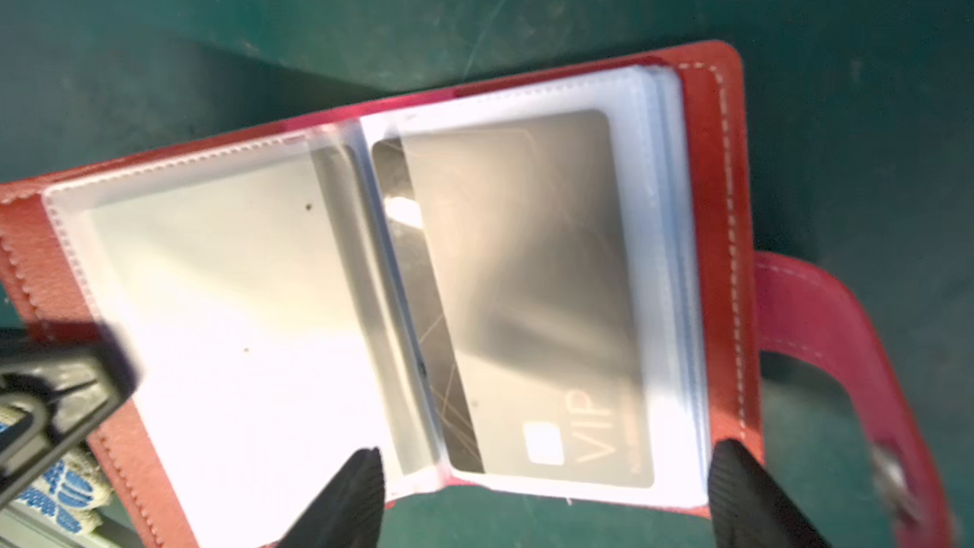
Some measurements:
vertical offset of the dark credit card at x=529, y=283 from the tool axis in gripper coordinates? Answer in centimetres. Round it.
Up by 3 centimetres.
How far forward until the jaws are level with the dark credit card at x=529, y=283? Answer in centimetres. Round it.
2 centimetres.
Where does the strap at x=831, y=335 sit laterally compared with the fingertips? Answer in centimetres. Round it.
Right by 6 centimetres.
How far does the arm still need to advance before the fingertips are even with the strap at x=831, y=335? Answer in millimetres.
15 millimetres.
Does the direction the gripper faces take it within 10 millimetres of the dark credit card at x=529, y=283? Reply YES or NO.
NO.
